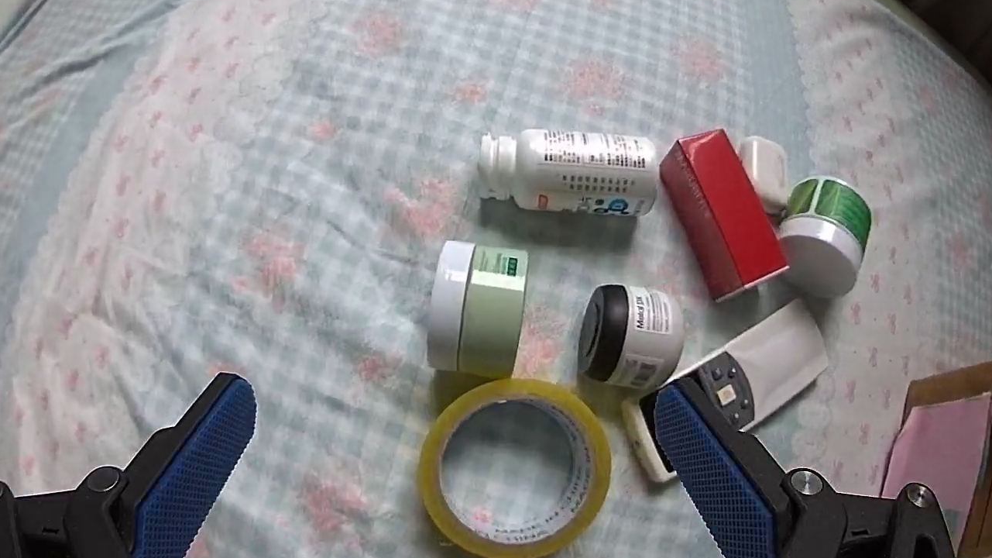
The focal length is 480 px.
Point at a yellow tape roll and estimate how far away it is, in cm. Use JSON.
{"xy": [532, 541], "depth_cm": 19.9}
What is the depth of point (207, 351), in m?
0.267
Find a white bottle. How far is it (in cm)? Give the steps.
Position in the image: (549, 170)
Edges: (478, 165), (657, 178)
Size in the image = sqrt((657 - 478)^2 + (178 - 165)^2) = 179 px
Real size ≈ 10.6 cm
Distance from the camera = focal length * real size / size in the image = 480 * 10.6 / 179 = 28.4 cm
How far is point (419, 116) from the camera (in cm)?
32.2
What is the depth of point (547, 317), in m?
0.279
